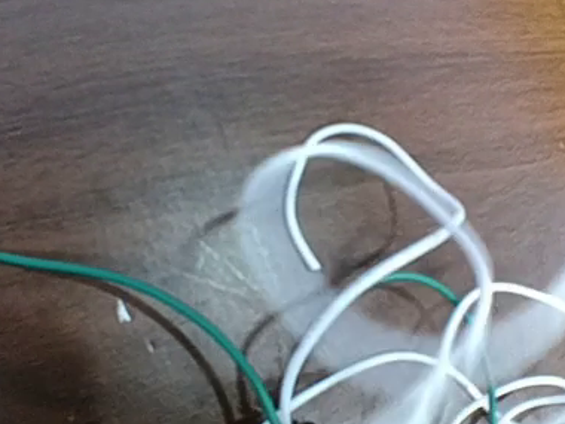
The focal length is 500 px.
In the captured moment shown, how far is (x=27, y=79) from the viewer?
0.101 meters

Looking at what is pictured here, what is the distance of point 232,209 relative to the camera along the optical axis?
0.109 m

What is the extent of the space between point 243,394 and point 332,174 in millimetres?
55

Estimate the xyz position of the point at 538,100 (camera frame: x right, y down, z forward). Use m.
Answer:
(0.087, -0.037, 0.150)

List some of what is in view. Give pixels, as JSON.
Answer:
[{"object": "green cable", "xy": [40, 265]}]

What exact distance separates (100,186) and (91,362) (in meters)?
0.037

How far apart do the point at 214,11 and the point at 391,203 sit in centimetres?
6.6

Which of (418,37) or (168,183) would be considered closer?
(168,183)

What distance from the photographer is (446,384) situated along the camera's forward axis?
4.48 inches

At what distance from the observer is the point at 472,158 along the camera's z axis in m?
0.134

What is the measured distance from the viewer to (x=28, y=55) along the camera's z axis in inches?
4.04

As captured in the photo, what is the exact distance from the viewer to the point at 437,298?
0.391 feet

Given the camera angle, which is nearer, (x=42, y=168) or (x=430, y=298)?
(x=42, y=168)

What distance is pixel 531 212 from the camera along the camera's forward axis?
0.137m

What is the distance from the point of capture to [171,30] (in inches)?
4.55

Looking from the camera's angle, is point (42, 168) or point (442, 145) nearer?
point (42, 168)

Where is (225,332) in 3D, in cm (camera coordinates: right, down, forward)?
(-1.2, 2.5, 10.2)

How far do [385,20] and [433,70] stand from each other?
0.067ft
